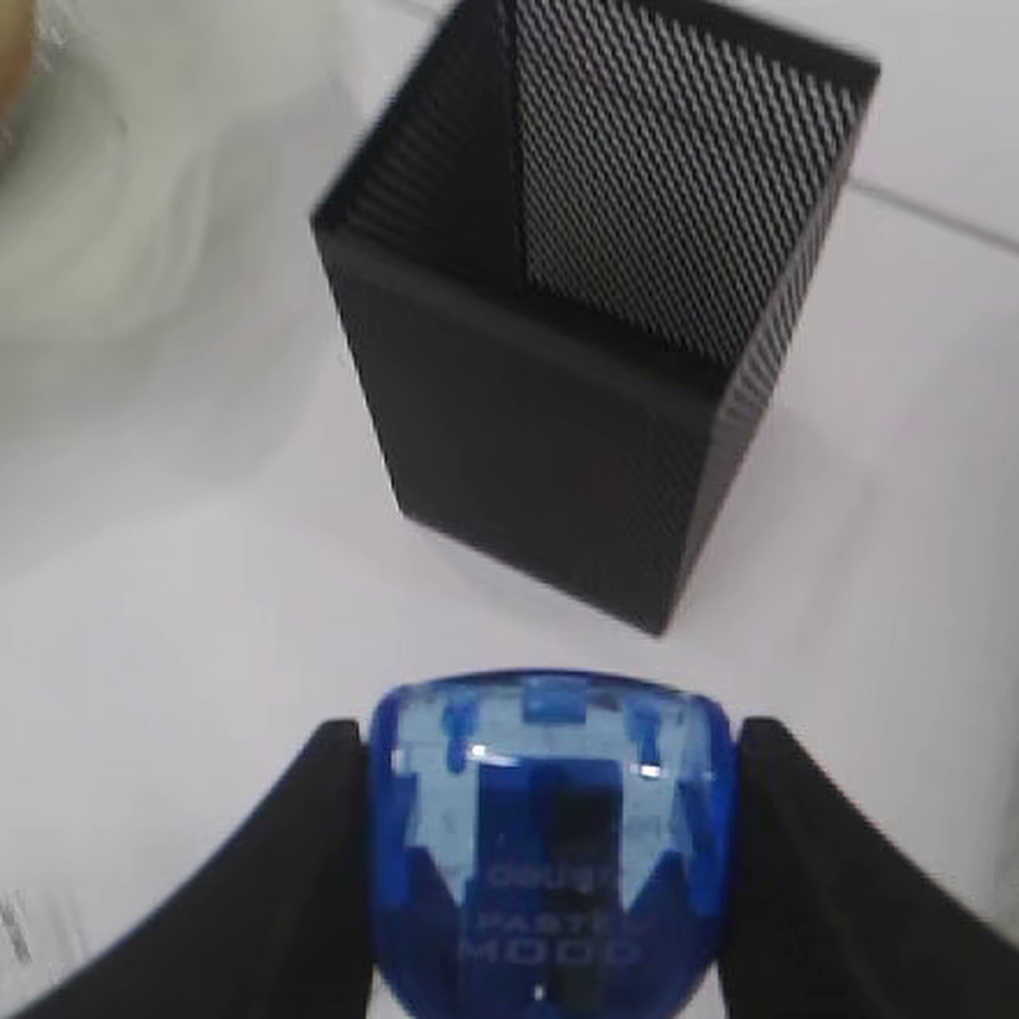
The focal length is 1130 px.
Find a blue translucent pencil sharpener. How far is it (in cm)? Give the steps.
Pixel: (550, 864)
Opposite edges: (374, 871), (726, 871)
Size in the image = 726 − 374 = 352 px
Actual size ≈ 3.2 cm
Depth = focal length × actual size ÷ size in the image = 1130 × 3.2 ÷ 352 = 10.3 cm
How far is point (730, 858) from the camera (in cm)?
10.3
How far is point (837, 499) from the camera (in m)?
0.277
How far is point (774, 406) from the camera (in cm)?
28.7
